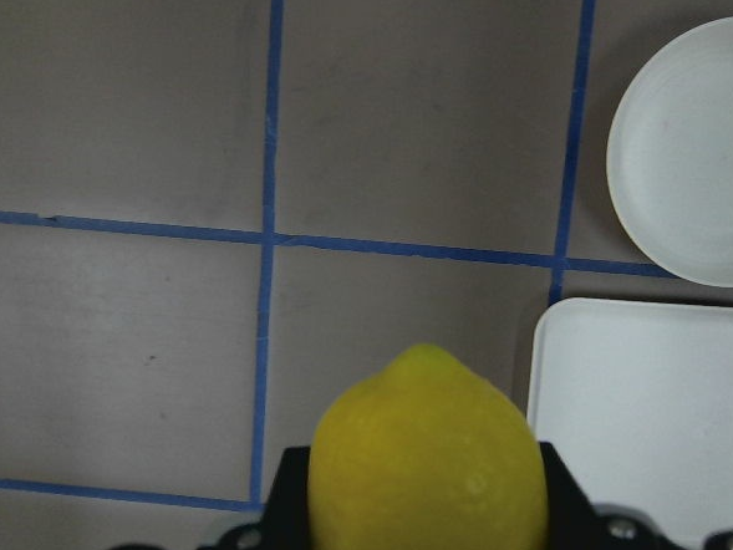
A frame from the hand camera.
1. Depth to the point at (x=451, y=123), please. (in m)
~0.454 m
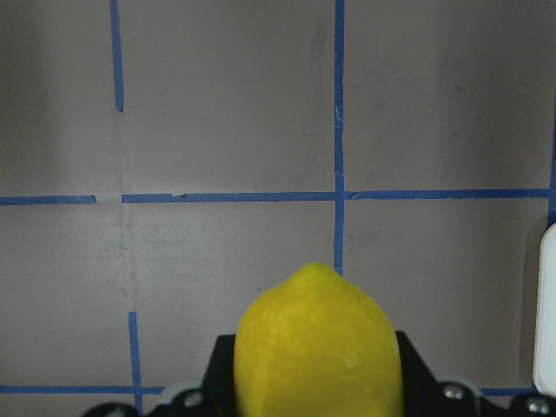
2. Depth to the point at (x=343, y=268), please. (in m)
~0.469 m
